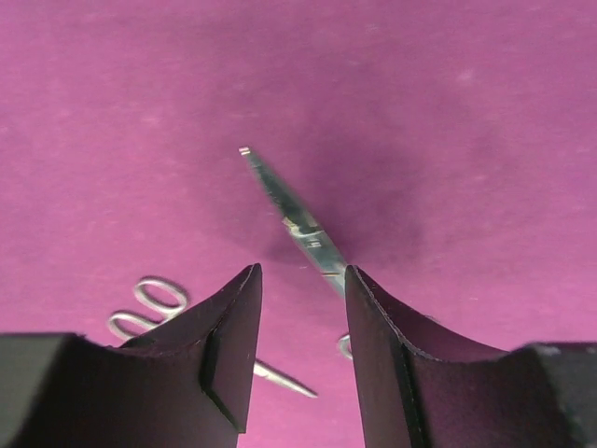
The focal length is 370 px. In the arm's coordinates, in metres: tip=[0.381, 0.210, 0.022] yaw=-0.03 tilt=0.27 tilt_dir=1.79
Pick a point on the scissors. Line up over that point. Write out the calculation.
Scissors: at (305, 231)
Spot straight below the gripper: (304, 257)
Error right in the picture ~ 0.001 m
Error up in the picture ~ 0.015 m
Picture right, in the arm's axes = (cos(yaw), sin(yaw)) = (cos(-0.03), sin(-0.03)) = (1.000, -0.030)
Picture up, in the arm's axes = (-sin(yaw), cos(yaw)) = (0.030, 1.000)
Move = error right * picture right + error up * picture up = 0.001 * (1.000, -0.030) + 0.015 * (0.030, 1.000) = (0.001, 0.015) m
New position = tip + move = (0.381, 0.210) + (0.001, 0.015) = (0.382, 0.225) m
Length of the move = sqrt(0.001**2 + 0.015**2) = 0.015 m
Lined up already (within 0.02 m)? 0.015 < 0.02, so yes
